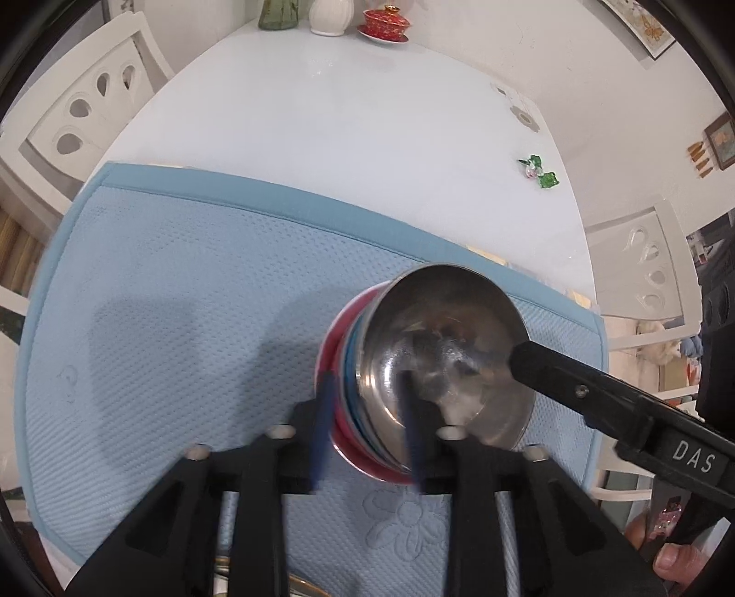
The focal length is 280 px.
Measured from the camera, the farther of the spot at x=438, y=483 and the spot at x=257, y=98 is the spot at x=257, y=98.
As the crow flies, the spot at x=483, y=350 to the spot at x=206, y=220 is 23.5 centimeters.
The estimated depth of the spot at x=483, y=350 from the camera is 15.6 centimeters.
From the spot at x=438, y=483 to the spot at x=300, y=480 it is 3.8 centimeters.
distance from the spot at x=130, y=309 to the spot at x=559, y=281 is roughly 46.5 centimeters
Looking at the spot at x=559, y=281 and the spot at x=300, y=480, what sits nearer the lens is the spot at x=300, y=480.
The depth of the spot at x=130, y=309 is 17.2 centimeters.
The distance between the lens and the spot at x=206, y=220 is 20.6 centimeters.
